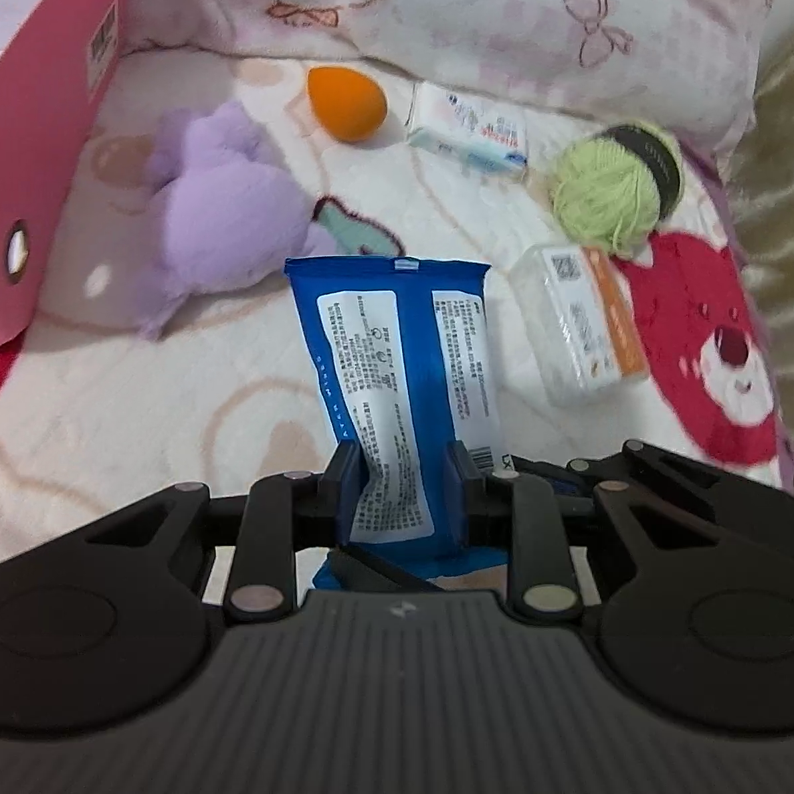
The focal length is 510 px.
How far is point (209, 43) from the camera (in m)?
0.258
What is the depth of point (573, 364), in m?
0.268
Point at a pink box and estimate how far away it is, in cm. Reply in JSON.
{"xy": [1, 134], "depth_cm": 11.9}
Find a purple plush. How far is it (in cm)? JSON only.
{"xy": [232, 213], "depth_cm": 21.7}
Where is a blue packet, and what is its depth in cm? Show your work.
Location: (395, 330)
Endpoints: (386, 257), (411, 561)
Apparent size = √((411 - 386)² + (561 - 257)²) = 305 px
True size ≈ 10.4 cm
Distance = focal length × true size / apparent size = 510 × 10.4 / 305 = 17.4 cm
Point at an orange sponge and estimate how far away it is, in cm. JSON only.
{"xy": [347, 101], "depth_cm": 26.2}
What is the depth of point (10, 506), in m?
0.151
